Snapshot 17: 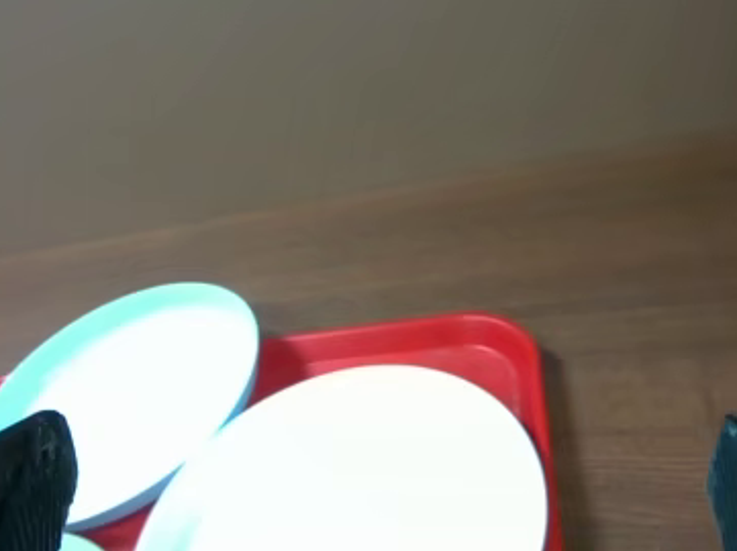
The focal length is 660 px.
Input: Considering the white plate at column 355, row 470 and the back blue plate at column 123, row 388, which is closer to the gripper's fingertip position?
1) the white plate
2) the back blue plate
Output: 1) the white plate
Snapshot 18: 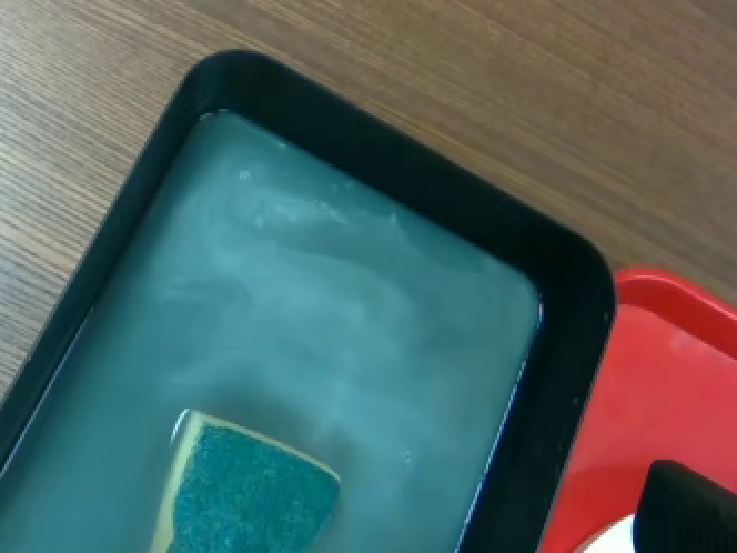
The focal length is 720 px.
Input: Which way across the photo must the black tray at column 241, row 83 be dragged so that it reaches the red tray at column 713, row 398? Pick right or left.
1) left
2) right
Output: 2) right
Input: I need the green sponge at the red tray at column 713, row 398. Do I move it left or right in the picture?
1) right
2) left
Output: 1) right
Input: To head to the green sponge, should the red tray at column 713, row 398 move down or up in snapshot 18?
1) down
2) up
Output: 1) down
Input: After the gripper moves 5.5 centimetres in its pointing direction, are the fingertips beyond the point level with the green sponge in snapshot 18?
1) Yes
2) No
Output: 2) No
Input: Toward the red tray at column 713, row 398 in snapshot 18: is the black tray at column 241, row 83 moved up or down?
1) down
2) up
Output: 1) down
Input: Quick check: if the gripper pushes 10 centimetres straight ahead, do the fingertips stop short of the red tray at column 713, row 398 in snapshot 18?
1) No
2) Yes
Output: 2) Yes
